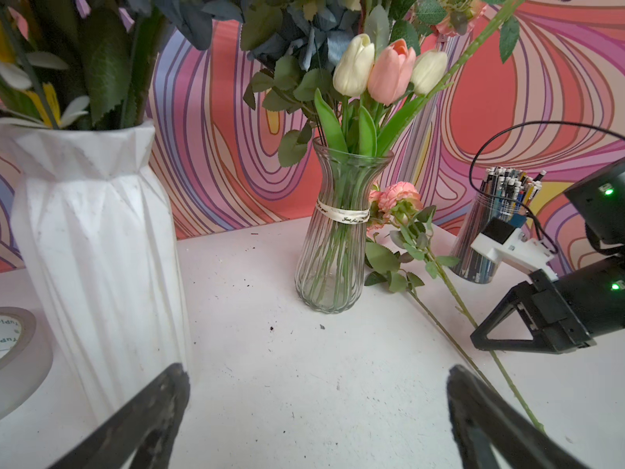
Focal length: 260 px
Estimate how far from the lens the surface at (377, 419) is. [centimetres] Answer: 26.8
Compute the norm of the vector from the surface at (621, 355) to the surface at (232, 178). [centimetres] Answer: 69.5
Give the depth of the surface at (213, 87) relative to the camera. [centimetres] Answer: 44.9
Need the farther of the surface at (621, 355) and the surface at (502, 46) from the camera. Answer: surface at (621, 355)
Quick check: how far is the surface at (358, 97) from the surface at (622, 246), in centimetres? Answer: 28.0
